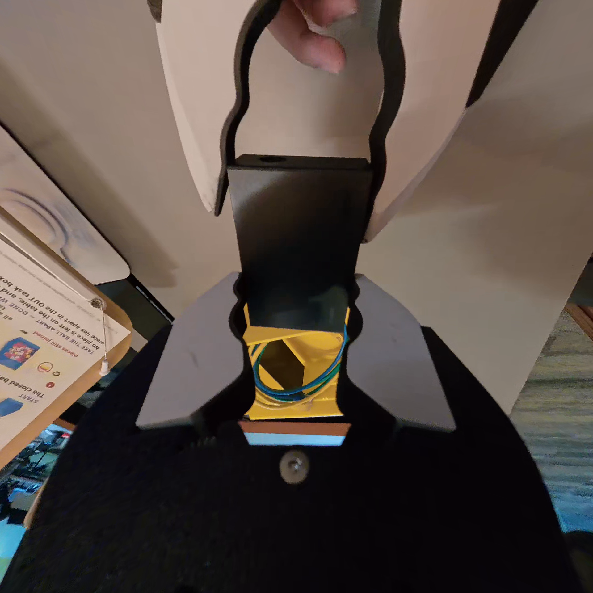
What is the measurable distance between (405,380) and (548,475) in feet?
13.941

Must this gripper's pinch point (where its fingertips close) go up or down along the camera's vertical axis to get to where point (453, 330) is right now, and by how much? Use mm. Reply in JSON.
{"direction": "down", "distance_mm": 63}

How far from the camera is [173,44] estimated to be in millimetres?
70

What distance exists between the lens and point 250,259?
4.50 inches

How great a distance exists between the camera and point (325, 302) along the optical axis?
0.415 feet

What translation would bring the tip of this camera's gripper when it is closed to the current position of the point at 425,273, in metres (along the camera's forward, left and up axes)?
(0.170, -0.163, 0.019)

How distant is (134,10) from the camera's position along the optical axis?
0.619 feet

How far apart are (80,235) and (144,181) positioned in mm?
149

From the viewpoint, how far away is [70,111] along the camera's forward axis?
0.798 ft

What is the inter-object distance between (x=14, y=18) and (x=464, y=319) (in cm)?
55.8

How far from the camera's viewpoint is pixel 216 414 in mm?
66

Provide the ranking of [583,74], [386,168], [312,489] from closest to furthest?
[312,489] → [386,168] → [583,74]

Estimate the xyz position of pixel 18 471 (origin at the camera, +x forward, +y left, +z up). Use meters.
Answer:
(3.068, 3.433, -2.158)

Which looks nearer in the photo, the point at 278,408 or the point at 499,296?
the point at 499,296

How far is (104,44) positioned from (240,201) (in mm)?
243

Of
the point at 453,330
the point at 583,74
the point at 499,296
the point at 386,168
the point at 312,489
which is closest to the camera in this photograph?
the point at 312,489

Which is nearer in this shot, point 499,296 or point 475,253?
point 475,253

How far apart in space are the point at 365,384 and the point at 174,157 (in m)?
0.294

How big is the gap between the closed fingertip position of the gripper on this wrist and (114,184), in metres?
0.284

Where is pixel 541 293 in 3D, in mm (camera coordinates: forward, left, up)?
(310, -306, 3)

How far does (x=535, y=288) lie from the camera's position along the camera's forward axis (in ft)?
1.005

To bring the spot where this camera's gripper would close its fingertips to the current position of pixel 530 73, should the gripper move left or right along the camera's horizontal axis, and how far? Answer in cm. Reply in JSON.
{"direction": "right", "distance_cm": 17.2}

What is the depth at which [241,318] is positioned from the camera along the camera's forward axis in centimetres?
10.5

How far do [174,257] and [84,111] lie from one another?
0.170 m

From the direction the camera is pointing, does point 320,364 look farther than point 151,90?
Yes

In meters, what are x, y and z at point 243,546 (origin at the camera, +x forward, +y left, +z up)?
(0.040, 0.008, -0.040)

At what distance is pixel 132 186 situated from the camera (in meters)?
0.289
